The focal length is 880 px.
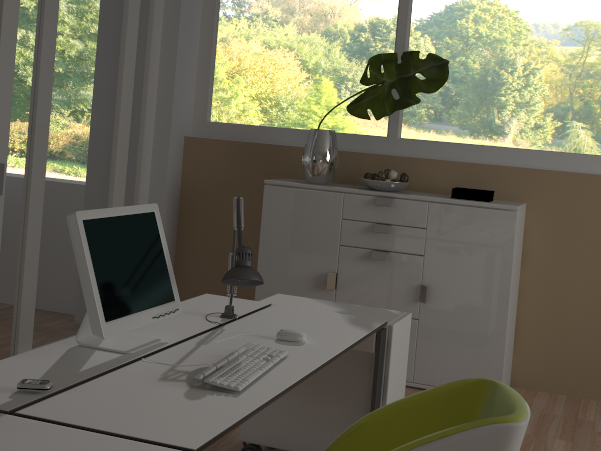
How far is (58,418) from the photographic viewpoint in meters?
2.18

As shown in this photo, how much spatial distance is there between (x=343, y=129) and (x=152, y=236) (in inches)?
110

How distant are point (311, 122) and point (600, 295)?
82.3 inches

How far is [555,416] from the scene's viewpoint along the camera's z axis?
473 cm

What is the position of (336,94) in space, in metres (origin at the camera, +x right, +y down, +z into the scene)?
(0.23, -0.84, 5.62)

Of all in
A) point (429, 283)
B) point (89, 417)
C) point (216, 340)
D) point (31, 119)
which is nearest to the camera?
point (89, 417)

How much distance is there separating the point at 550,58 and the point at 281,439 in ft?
9.20

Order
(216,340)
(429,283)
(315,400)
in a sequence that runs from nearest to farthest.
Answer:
(216,340) → (315,400) → (429,283)

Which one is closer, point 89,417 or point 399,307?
point 89,417

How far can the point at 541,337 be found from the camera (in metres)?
5.16

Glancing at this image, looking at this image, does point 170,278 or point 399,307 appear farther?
point 399,307

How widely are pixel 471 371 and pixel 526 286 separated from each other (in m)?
0.63

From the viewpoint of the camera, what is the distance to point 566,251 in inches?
199

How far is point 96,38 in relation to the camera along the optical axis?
5.01 meters

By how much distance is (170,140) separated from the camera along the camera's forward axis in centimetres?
574

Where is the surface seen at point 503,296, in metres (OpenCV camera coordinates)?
(1.12, 0.39, 4.84)

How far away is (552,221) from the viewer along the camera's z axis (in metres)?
5.08

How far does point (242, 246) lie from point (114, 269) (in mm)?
432

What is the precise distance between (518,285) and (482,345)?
0.48 m

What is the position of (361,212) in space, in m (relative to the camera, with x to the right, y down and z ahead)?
(0.35, -0.08, 5.10)

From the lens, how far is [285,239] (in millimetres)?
5292

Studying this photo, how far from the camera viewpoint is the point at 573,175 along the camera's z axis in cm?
501

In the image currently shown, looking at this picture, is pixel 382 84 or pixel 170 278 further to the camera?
pixel 382 84
